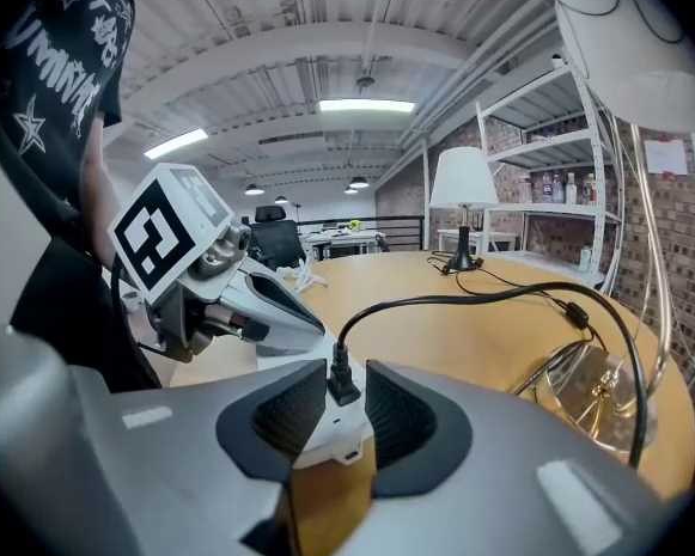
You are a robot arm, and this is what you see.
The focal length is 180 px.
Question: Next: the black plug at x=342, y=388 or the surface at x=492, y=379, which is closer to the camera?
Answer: The black plug at x=342, y=388 is closer to the camera.

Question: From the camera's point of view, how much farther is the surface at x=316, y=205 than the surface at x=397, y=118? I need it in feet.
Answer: The surface at x=316, y=205 is farther by 8.4 ft.

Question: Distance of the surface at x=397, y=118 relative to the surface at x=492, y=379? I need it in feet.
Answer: roughly 11.3 ft

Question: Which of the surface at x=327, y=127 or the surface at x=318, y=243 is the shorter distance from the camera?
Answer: The surface at x=318, y=243, I think.

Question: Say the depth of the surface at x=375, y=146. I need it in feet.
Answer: The surface at x=375, y=146 sits about 11.3 ft away.

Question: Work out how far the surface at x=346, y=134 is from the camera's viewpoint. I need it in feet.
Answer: Estimated at 9.7 ft.

